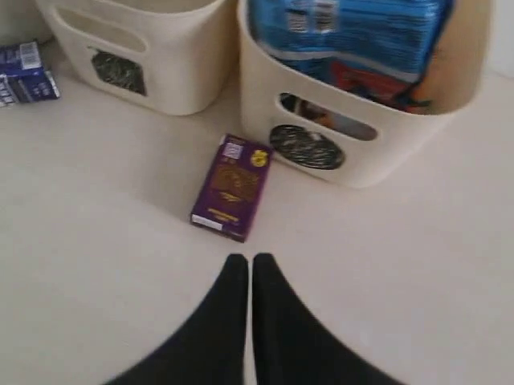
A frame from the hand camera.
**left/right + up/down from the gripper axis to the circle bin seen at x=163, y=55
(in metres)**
The sideways and vertical offset from the gripper's axis to the circle bin seen at x=163, y=55 is 0.069 m to the left and 0.051 m up.

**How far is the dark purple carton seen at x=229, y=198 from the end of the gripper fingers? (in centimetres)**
It measures 21.9 cm.

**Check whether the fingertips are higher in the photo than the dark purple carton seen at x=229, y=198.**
No.

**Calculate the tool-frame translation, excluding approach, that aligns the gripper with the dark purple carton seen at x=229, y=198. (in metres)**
It's 0.020 m to the left and 0.064 m down in the gripper's frame.

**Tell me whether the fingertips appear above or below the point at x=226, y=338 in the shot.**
In the shot, the fingertips are above the point at x=226, y=338.

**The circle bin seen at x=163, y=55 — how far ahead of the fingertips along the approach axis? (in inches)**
8.8 in.

